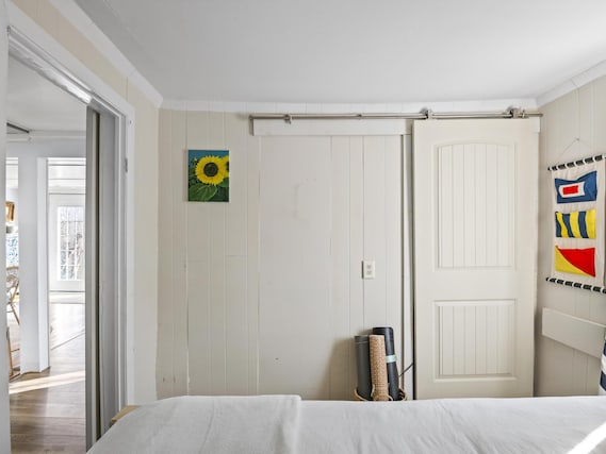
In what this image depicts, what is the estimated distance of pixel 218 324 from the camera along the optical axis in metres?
2.65

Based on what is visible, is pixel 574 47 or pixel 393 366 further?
pixel 393 366

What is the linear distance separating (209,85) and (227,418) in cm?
199

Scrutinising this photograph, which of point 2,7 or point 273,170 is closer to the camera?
point 2,7

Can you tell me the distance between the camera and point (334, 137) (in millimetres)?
2706

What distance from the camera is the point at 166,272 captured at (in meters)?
2.64

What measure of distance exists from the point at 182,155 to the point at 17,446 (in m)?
2.19

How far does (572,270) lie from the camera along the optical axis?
2274 millimetres

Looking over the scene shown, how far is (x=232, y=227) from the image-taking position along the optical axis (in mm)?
2672

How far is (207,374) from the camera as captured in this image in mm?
2645

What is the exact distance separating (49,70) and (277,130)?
1.48 meters

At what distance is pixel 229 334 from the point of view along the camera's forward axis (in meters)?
2.65

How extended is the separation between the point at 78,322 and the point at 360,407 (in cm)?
547

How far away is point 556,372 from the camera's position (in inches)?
97.4

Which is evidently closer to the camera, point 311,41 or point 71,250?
point 311,41

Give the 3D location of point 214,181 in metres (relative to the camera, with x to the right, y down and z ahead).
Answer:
(-0.65, -0.34, 2.66)

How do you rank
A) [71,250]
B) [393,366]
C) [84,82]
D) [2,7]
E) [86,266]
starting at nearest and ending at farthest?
[2,7] → [84,82] → [86,266] → [393,366] → [71,250]

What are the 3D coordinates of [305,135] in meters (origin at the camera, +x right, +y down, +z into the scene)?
(0.02, -0.68, 2.69)

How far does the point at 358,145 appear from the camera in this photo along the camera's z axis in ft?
8.88

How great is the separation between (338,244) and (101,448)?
6.30ft

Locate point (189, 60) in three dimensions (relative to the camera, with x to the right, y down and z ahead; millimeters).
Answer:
(-637, -934, 2011)

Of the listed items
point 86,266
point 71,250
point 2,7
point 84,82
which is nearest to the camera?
point 2,7

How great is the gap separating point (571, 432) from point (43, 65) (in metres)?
2.30
